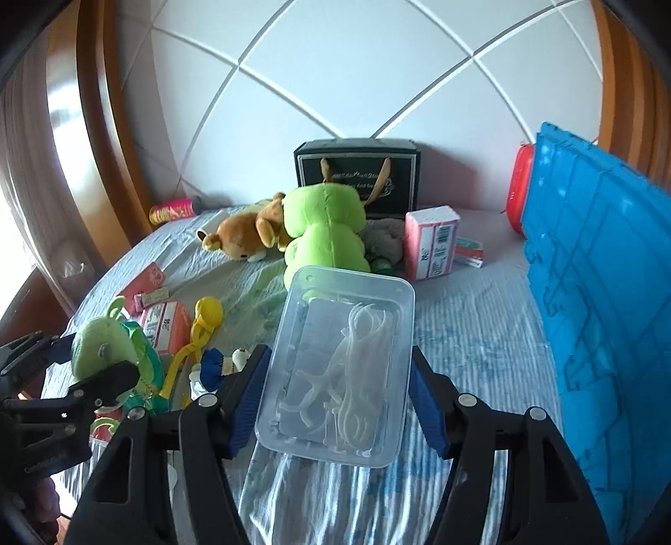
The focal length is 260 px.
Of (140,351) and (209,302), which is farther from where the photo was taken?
(209,302)

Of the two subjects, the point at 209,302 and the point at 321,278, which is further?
the point at 209,302

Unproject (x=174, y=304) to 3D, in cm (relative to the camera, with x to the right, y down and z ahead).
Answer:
(-27.4, 3.6, 38.0)

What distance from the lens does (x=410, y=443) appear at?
0.25 meters

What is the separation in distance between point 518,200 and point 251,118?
718 mm

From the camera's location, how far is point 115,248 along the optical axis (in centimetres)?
77.1

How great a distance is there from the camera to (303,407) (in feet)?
0.31

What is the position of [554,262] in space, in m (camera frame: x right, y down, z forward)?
(0.299, -0.029, 0.256)

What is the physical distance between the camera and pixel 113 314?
130 mm

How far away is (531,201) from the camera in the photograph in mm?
333

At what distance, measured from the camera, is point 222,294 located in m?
0.46

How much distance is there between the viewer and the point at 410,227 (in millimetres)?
395

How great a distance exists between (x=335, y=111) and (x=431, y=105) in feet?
0.80

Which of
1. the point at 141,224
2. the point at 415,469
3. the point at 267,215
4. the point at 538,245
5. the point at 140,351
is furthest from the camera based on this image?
the point at 141,224

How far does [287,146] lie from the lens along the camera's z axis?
0.63 metres

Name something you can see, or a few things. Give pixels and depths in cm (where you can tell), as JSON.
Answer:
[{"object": "pink carton", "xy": [432, 243], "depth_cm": 39.3}, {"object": "yellow toy", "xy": [201, 331], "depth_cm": 36.4}, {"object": "black box", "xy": [356, 167], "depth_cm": 52.4}, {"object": "large green plush", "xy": [323, 226], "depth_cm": 38.2}, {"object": "blue crate", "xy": [595, 293]}, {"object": "red container", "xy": [518, 197], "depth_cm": 47.0}]

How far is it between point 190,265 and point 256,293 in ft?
0.74

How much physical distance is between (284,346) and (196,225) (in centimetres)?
74.0
